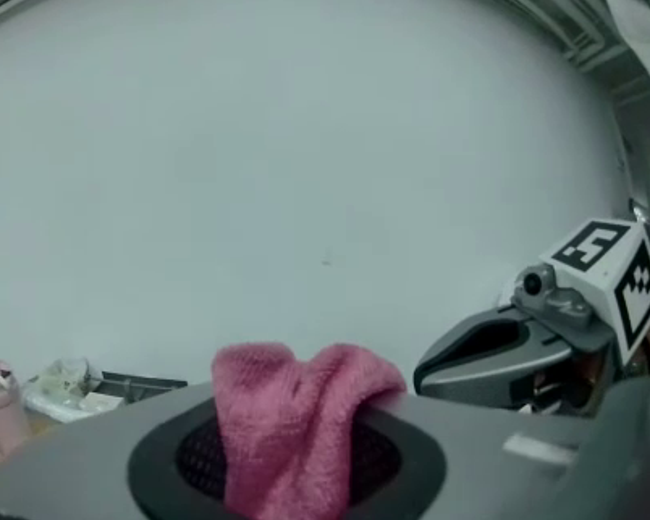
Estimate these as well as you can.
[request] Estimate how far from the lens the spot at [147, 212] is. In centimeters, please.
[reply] About 54.8 cm from the camera.
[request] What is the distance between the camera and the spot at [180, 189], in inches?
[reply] Looks like 22.5 in.
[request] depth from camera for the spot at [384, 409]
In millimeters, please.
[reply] The spot at [384, 409] sits about 77 mm away.
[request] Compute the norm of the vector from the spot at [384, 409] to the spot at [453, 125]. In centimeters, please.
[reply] Roughly 99.8 cm.
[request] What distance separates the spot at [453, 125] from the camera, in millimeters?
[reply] About 794 mm.
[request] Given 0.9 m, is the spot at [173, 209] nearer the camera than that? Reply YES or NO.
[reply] YES
